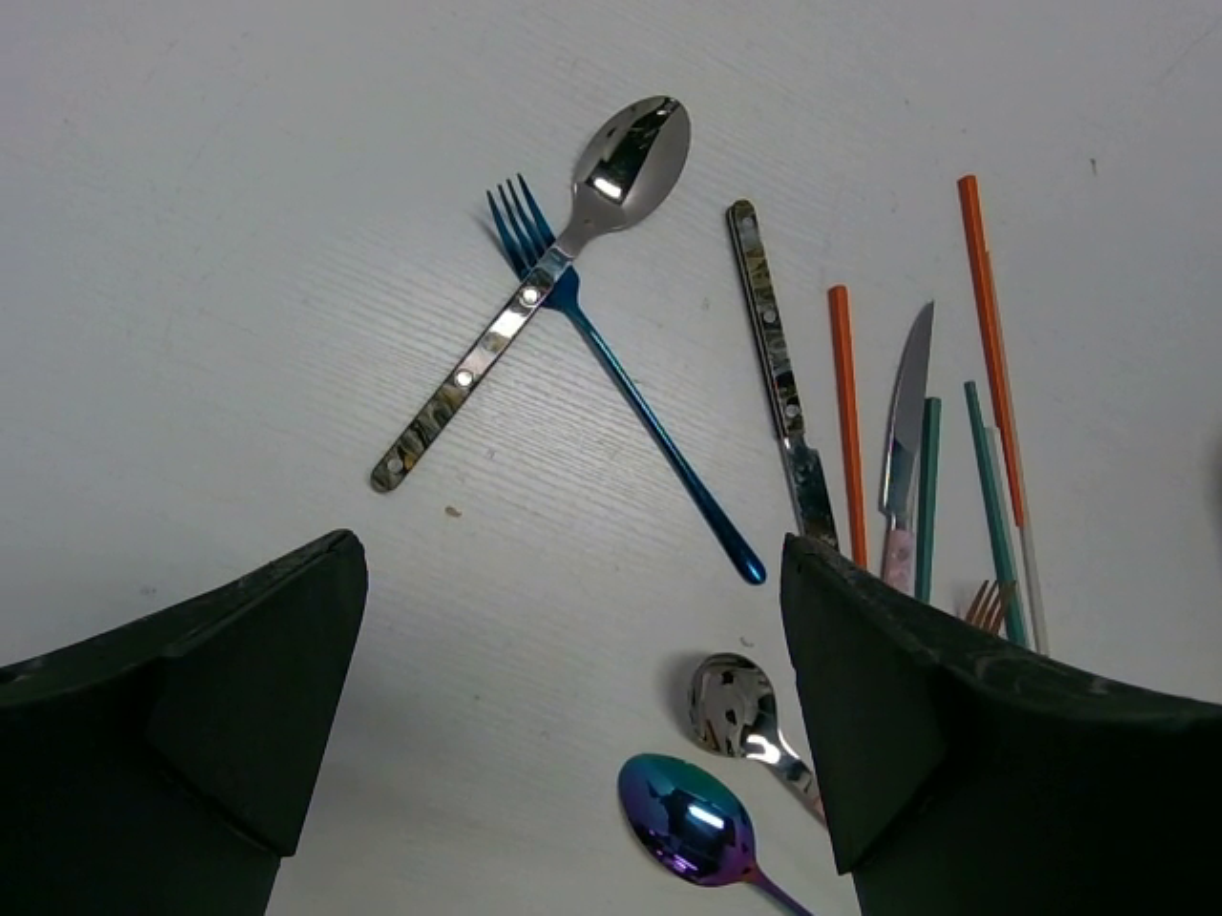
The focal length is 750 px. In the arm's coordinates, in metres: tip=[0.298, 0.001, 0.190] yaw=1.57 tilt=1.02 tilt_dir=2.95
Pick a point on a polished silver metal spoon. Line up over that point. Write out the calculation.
Polished silver metal spoon: pixel (634, 149)
Going straight down, the gripper lands at: (460, 545)
Gap right in the picture ≈ 0.068 m
Gap up in the picture ≈ 0.173 m
Picture right, in the arm's axes = (cos(yaw), sin(yaw)) = (cos(1.57), sin(1.57)) = (0.001, 1.000)
Picture up, in the arm's axes = (-sin(yaw), cos(yaw)) = (-1.000, 0.001)
Move = gap right × picture right + gap up × picture up = 0.068 × (0.001, 1.000) + 0.173 × (-1.000, 0.001) = (-0.173, 0.068) m
Goal = tip + move = (0.298, 0.001) + (-0.173, 0.068) = (0.125, 0.069) m
Length of the move = √((-0.173)² + 0.068²) = 0.186 m
Already lined up (within 0.02 m)? 0.186 ≥ 0.02, so no
